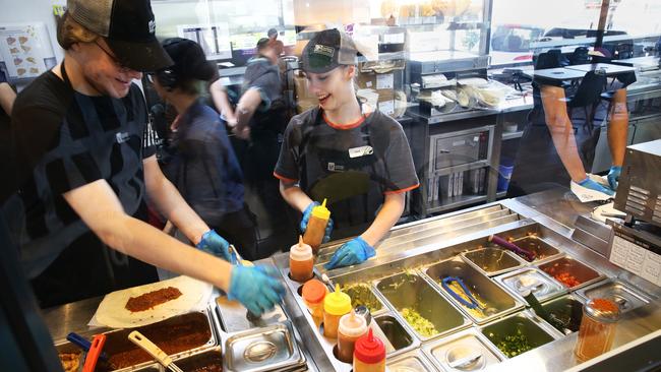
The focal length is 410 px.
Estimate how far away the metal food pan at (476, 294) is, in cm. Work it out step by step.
Edges: (424, 270), (524, 305)
Real size ~ 36.3 cm
Size in pixels = sqrt((524 - 424)**2 + (305 - 270)**2) = 106 px
Depth = focal length * real size / size in pixels = 410 * 36.3 / 106 = 140.4 cm
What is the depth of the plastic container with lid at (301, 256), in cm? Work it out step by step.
Edges: (300, 236), (300, 282)
Real size ~ 14.5 cm
Size in pixels = 282 - 236 = 46 px
Depth = focal length * real size / size in pixels = 410 * 14.5 / 46 = 129.2 cm
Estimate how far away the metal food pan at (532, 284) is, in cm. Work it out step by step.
Edges: (494, 277), (567, 292)
Real size ~ 24.9 cm
Size in pixels = sqrt((567 - 494)**2 + (292 - 277)**2) = 75 px
Depth = focal length * real size / size in pixels = 410 * 24.9 / 75 = 136.1 cm
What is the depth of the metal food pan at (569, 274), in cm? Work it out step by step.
Edges: (538, 266), (601, 277)
Real size ~ 22.8 cm
Size in pixels = sqrt((601 - 538)**2 + (277 - 266)**2) = 64 px
Depth = focal length * real size / size in pixels = 410 * 22.8 / 64 = 146.1 cm
